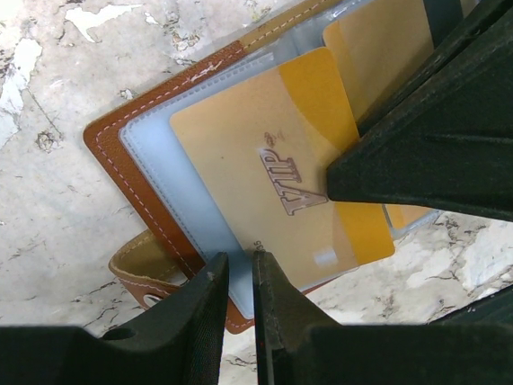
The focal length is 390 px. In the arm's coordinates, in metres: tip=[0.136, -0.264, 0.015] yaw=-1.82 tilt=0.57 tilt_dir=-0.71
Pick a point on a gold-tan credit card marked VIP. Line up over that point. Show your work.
Gold-tan credit card marked VIP: at (253, 162)
Going straight down, the gripper lands at: (240, 258)
Error right in the image ≈ 0.004 m
Error up in the image ≈ 0.038 m
Image right, in the arm's axes = (cos(yaw), sin(yaw)) = (cos(-1.82), sin(-1.82)) = (-0.247, -0.969)
Image up, in the arm's axes = (-sin(yaw), cos(yaw)) = (0.969, -0.247)
Move = error right × image right + error up × image up = 0.004 × (-0.247, -0.969) + 0.038 × (0.969, -0.247) = (0.036, -0.013) m
Goal = tip + move = (0.136, -0.264) + (0.036, -0.013) = (0.172, -0.277) m
Length of the move = √(0.036² + (-0.013)²) = 0.038 m
Lined up to begin with (within 0.02 m)? 0.038 ≥ 0.02, so no
